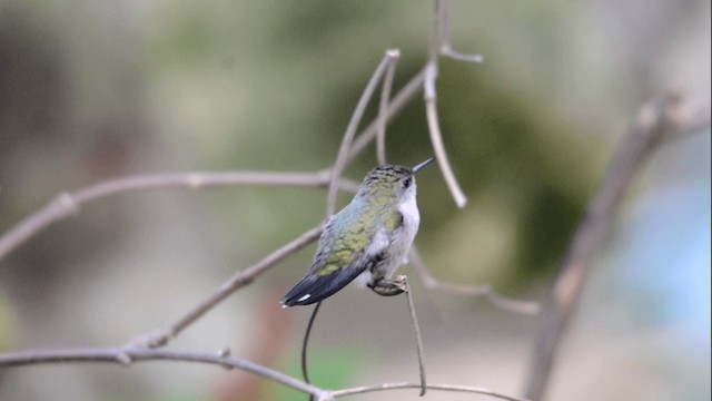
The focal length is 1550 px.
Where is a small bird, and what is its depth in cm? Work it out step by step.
Location: (365, 238)
Edge pixels: (308, 304), (429, 158)
Apparent size = √((429 − 308)² + (304 − 158)²) = 190 px
True size ≈ 6.9 cm
Depth = focal length × true size / apparent size = 1550 × 6.9 / 190 = 56.3 cm
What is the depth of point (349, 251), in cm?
57.5
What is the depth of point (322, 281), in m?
0.54
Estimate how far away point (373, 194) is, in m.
0.58
